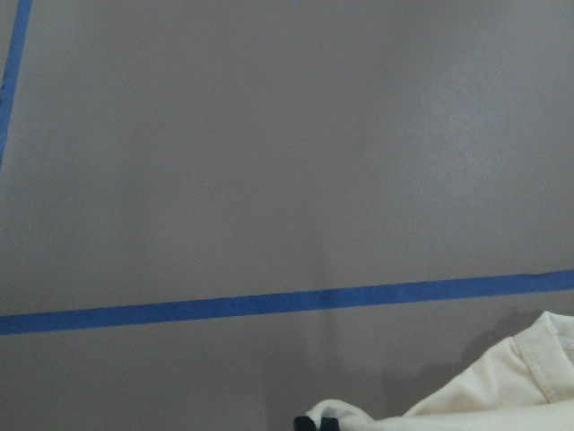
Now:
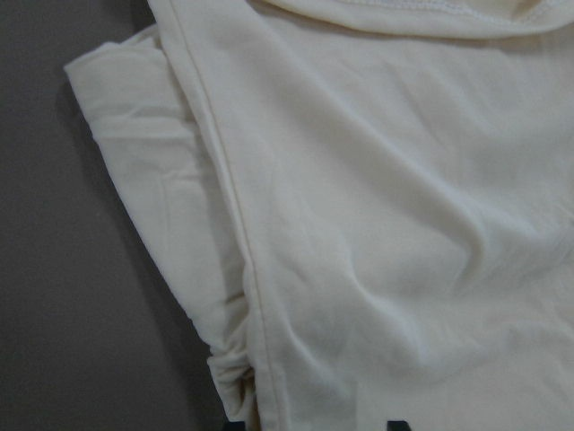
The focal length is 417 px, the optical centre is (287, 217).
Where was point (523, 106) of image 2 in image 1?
out of view
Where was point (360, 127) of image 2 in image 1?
out of view
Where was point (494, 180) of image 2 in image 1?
out of view
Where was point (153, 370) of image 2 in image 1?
out of view
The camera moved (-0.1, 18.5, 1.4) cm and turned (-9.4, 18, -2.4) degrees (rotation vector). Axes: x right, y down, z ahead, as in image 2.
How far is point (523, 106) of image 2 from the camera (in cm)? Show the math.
Same point in image 1: out of view, so can't triangulate
Depth: about 21.0 cm
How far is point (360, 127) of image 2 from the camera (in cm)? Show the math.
Same point in image 1: out of view, so can't triangulate
Depth: about 18.6 cm
